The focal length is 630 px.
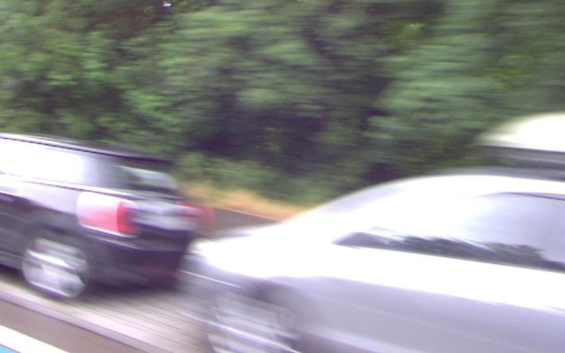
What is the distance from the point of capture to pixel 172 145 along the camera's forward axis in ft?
48.3

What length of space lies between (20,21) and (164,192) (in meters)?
10.4

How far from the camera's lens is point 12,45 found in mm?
15489

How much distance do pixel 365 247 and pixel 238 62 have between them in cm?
794

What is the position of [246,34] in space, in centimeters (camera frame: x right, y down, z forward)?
(-65, -244, 1121)

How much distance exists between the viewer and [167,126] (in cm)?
1582

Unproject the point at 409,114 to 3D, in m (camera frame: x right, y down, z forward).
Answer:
(2.00, -0.95, 9.90)

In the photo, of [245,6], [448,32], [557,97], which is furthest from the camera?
[245,6]

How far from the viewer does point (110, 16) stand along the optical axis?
705 inches

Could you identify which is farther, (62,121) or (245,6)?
(62,121)

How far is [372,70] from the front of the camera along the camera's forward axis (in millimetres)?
13582

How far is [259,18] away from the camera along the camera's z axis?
12.4 meters

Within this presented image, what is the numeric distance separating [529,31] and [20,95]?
45.8 ft

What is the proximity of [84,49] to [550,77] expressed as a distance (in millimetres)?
11894

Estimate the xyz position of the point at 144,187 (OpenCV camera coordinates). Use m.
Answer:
(-1.30, 0.10, 5.95)

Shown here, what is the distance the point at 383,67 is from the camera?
12.8 metres

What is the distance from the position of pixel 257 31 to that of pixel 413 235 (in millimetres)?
7319

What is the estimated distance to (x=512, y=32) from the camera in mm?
9169

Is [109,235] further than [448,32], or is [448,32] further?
[448,32]

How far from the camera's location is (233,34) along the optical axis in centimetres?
1088

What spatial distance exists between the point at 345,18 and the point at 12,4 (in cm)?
819

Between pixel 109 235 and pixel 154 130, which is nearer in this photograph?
pixel 109 235

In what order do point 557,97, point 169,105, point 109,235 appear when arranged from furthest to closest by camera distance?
point 169,105, point 557,97, point 109,235
